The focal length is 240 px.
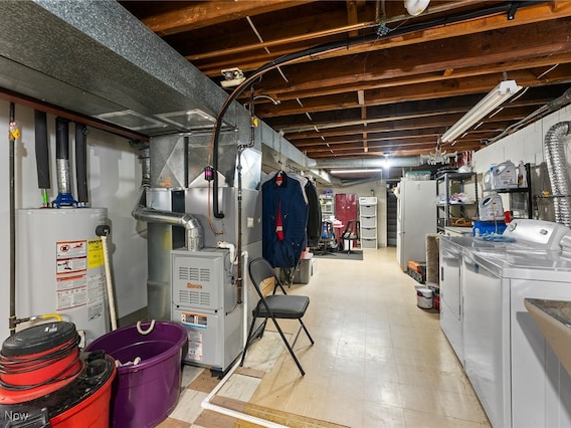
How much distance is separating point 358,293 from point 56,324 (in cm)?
347

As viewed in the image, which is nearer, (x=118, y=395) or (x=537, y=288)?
(x=537, y=288)

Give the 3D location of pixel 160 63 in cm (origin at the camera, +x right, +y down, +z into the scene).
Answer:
(-75, -90, 150)

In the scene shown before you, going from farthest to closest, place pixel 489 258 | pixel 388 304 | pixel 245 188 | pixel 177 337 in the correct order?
1. pixel 388 304
2. pixel 245 188
3. pixel 177 337
4. pixel 489 258

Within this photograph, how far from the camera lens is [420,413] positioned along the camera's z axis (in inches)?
61.3

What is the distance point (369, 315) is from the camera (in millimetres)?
2989

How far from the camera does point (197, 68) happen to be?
191cm

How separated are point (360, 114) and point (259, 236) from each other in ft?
6.61

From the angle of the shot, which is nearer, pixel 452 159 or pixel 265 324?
pixel 265 324

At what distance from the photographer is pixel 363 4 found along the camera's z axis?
4.74 feet

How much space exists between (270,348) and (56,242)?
6.30ft

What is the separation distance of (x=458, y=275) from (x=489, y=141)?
3.19 metres

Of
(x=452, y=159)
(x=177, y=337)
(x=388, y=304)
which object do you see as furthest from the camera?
(x=452, y=159)

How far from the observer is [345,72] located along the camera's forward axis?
6.70 feet

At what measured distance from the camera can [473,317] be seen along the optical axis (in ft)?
5.42

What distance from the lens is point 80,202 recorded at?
2.17m

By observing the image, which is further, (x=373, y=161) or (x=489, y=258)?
(x=373, y=161)

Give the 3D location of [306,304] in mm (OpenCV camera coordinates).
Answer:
(190, 809, 2164)

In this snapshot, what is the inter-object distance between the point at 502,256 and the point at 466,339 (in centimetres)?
75

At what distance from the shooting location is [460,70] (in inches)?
78.8

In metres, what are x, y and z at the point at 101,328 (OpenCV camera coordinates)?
(-1.44, 0.90, 1.98)

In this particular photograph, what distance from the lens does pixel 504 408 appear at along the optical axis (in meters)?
1.25

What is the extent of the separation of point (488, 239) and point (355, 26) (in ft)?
7.01
